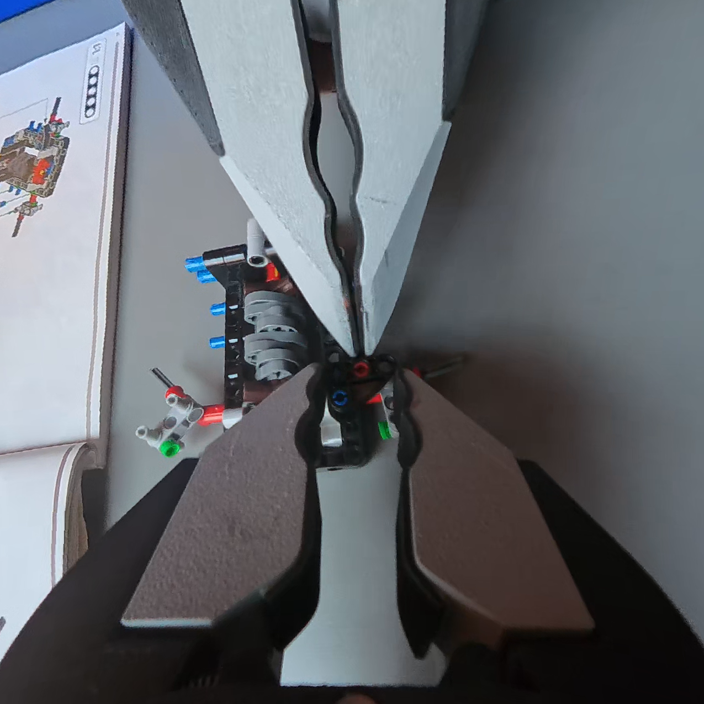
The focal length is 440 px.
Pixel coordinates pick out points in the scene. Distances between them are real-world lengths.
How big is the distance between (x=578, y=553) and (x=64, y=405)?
0.227 m

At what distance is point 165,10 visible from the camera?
0.377ft

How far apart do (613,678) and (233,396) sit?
0.144 m

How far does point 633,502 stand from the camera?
13.7 cm

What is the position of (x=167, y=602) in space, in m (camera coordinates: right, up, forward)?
(-0.028, -0.038, 0.062)

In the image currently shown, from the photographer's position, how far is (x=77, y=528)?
0.179 metres

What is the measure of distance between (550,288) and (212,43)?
130 millimetres

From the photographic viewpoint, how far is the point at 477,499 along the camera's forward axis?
0.081 m

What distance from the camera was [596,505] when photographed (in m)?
0.140

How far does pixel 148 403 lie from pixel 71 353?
0.172ft

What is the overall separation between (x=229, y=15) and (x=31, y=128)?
0.830 ft

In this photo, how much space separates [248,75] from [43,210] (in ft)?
0.688

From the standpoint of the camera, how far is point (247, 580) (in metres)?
0.066

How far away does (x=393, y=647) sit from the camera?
14.0 cm

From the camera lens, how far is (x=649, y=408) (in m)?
0.146

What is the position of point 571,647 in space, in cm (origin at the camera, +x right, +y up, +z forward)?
(3.0, -4.1, 5.5)

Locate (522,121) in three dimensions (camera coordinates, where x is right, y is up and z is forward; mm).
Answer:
(72, 94, 202)

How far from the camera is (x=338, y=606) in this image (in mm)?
150
